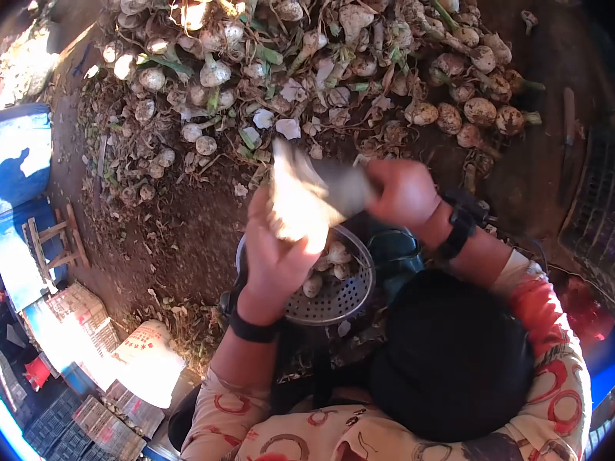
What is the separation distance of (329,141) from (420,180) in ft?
0.760

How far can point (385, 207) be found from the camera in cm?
25.5

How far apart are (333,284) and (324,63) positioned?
450 millimetres

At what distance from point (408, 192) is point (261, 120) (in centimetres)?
30.8

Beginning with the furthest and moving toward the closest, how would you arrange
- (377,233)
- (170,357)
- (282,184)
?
1. (170,357)
2. (377,233)
3. (282,184)

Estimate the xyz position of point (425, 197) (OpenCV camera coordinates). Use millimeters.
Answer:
(135, -38, 246)

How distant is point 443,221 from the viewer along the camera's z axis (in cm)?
24.0

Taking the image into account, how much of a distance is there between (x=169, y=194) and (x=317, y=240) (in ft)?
1.593

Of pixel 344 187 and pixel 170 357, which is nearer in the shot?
pixel 344 187

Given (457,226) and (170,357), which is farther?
(170,357)

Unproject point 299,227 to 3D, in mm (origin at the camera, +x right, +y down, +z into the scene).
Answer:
(-6, -2, 189)

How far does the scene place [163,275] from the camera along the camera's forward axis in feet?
2.064

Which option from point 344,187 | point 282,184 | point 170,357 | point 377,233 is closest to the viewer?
point 282,184

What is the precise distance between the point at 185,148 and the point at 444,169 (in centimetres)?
56.3

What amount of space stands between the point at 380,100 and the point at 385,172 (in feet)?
0.724

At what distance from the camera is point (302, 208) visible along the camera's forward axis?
192 mm

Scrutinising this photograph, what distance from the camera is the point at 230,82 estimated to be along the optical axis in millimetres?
352

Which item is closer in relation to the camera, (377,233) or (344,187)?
(344,187)

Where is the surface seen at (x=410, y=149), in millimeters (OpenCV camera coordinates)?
(197, -154, 404)

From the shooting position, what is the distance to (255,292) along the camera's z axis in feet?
0.727

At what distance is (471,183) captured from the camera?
386mm

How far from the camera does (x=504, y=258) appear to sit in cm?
20.7

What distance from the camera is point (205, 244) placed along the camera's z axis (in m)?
0.560
